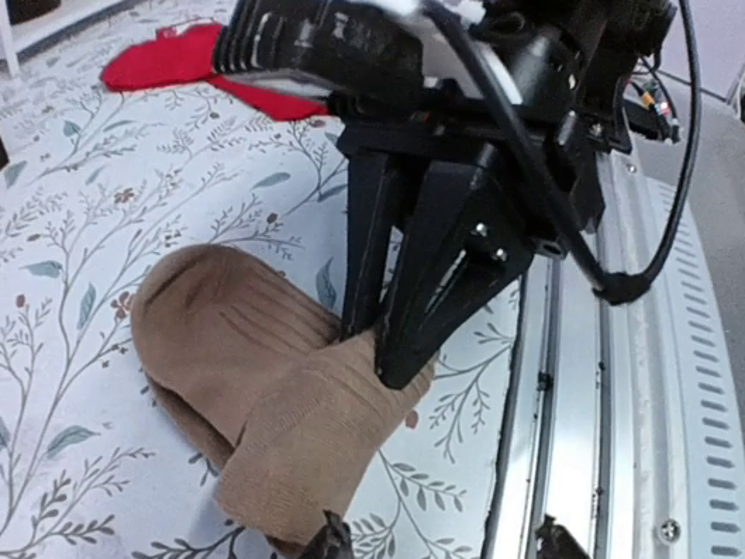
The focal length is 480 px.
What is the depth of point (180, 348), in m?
0.173
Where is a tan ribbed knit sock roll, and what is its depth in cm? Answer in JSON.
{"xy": [323, 421], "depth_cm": 13.8}
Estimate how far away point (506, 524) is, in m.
0.169
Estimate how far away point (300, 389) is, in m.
0.143
